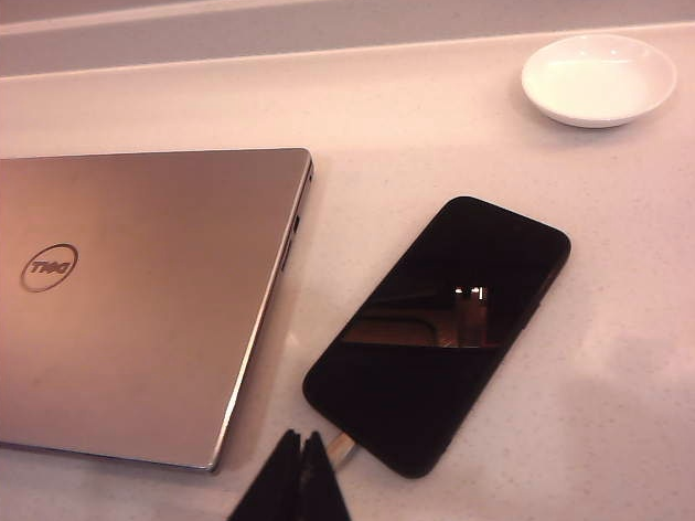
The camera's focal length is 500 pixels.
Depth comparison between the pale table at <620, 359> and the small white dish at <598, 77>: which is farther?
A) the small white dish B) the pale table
A
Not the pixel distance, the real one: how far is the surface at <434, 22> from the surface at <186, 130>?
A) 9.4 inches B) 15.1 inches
A
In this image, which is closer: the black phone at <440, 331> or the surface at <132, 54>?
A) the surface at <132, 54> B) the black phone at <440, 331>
B
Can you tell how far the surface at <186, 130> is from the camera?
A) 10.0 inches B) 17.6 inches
B
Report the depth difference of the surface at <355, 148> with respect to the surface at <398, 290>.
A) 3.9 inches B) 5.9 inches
A
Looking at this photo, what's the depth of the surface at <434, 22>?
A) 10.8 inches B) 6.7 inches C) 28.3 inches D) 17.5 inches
D
